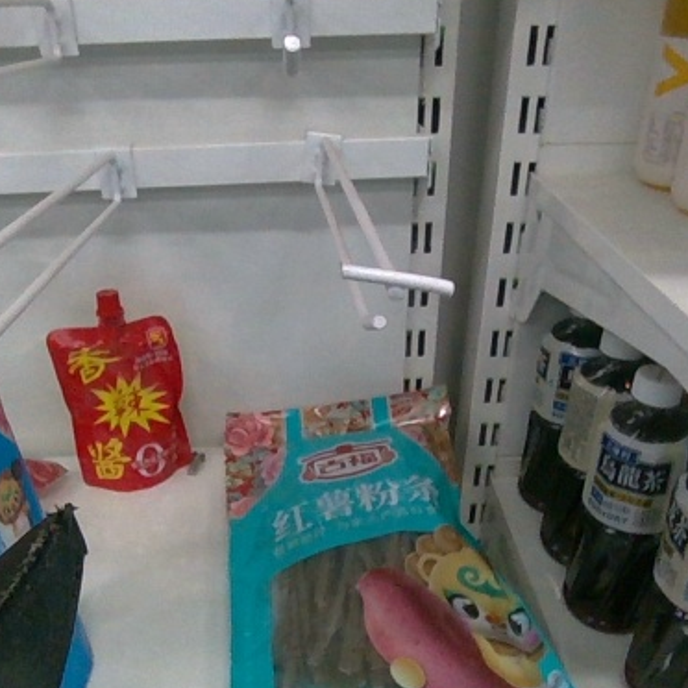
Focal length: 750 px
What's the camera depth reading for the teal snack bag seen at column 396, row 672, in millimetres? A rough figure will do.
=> 418mm.
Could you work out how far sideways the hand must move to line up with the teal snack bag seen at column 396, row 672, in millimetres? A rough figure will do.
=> Right: 38mm.
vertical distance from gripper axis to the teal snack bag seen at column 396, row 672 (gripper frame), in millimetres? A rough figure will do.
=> Down: 285mm.
